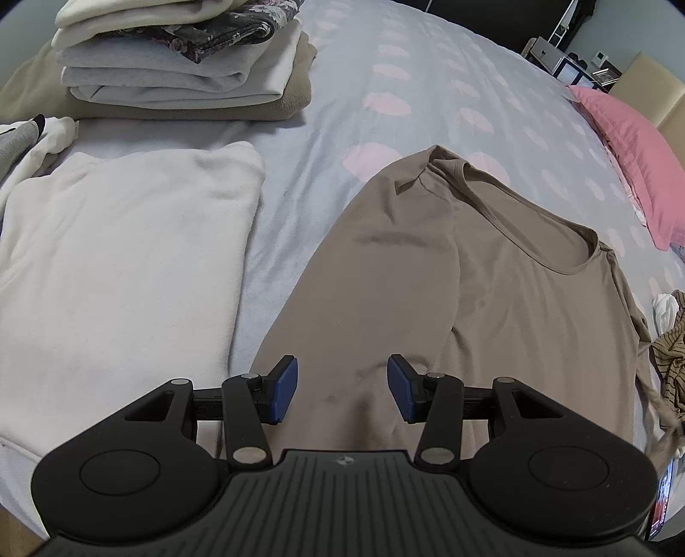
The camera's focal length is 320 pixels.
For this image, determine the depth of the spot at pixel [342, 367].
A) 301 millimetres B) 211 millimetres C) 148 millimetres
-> B) 211 millimetres
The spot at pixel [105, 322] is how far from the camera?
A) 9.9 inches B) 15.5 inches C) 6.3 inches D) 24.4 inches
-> C) 6.3 inches
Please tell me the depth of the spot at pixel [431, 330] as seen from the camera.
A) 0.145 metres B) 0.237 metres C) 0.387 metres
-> B) 0.237 metres
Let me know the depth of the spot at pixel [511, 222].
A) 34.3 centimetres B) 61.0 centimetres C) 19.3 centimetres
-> A) 34.3 centimetres
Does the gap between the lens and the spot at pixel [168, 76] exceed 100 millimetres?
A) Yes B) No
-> A) Yes
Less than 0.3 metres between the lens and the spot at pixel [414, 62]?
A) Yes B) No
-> B) No
